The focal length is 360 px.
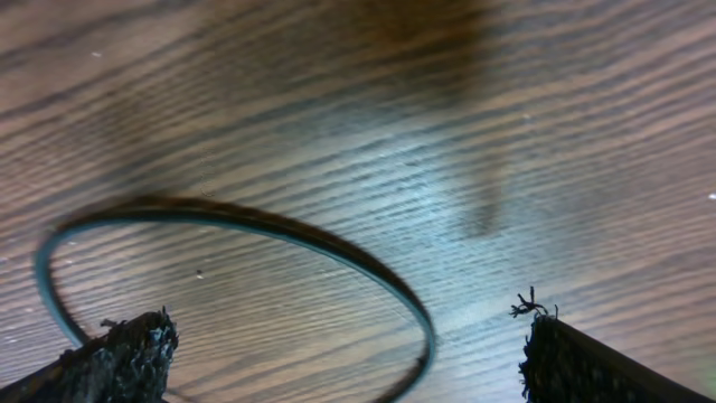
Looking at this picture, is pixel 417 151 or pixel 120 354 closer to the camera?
pixel 120 354

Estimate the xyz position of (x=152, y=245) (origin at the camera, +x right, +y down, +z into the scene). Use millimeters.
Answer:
(-64, 15, 115)

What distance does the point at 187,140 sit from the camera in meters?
0.094

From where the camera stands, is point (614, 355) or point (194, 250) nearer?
point (614, 355)

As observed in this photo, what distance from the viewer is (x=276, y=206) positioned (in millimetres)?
106

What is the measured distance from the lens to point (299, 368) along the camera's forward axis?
0.506 ft

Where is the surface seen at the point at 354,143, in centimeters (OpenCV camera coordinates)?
(0.0, -1.4, 9.4)

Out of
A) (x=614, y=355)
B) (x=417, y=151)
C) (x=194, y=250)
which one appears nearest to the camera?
(x=614, y=355)

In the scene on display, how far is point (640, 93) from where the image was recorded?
86mm

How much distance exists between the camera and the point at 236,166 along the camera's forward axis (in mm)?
98

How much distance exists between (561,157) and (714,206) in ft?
0.171

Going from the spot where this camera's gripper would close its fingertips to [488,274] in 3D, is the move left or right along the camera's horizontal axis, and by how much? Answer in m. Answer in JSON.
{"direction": "right", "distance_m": 0.045}

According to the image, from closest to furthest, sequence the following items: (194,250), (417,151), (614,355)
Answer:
(614,355) < (417,151) < (194,250)

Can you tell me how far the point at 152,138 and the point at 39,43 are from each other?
2.9 cm

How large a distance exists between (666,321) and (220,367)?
17.7cm

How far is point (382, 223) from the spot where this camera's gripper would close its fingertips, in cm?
3.2

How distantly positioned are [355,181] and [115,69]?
63 mm

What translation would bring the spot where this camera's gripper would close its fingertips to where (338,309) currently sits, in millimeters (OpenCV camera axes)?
(-6, 5, 37)

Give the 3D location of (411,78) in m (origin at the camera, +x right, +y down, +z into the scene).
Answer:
(0.013, -0.028, 0.084)

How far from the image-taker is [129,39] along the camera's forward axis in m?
0.080

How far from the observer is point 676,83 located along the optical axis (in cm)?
8.4

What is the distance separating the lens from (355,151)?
0.313 ft

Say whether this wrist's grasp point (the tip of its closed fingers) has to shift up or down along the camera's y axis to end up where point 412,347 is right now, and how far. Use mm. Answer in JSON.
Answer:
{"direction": "down", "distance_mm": 24}

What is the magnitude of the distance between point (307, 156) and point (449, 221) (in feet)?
0.151

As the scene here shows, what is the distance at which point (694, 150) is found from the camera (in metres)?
0.094

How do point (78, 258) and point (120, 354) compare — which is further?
point (78, 258)
